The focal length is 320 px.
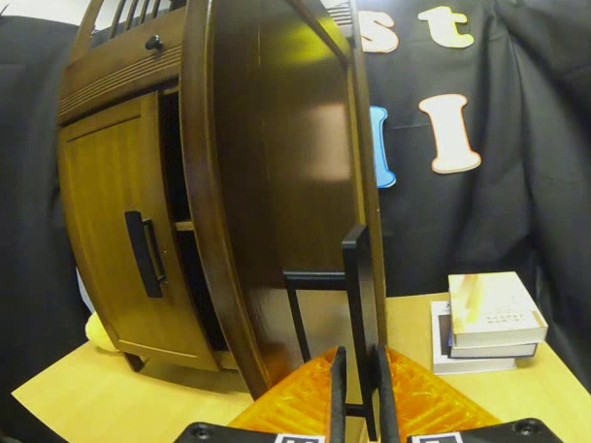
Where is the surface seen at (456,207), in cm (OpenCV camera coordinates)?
(55.7, -5.4, 98.0)

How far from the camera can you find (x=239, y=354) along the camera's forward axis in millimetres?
138

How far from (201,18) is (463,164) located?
1.06 meters

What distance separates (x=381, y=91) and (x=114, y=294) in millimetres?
1048

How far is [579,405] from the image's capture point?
24.5 centimetres

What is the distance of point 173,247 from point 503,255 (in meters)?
1.05

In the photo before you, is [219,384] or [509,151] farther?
[509,151]

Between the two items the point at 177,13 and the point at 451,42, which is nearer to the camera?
the point at 177,13

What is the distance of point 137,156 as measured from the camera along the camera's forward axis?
0.42m

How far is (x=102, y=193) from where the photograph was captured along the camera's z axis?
45.6 cm

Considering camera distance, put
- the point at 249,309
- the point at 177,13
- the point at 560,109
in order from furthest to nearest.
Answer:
1. the point at 560,109
2. the point at 177,13
3. the point at 249,309

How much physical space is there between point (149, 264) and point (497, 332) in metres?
0.57

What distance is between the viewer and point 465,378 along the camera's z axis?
17.38 inches

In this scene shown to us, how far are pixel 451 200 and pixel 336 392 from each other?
3.420 feet

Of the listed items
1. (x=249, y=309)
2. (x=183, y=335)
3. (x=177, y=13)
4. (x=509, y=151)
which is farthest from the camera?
(x=509, y=151)

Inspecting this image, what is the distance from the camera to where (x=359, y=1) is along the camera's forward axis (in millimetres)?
1016

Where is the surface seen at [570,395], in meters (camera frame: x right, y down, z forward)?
(0.425, 0.338, 0.280)

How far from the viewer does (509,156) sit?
87.7 centimetres

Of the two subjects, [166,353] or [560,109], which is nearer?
[166,353]

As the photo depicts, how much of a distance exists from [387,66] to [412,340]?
102.5cm

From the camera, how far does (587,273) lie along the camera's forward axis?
0.54m

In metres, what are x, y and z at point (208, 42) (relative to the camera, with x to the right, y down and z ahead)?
(-0.040, -0.082, 0.105)

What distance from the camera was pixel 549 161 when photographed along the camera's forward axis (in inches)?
27.32
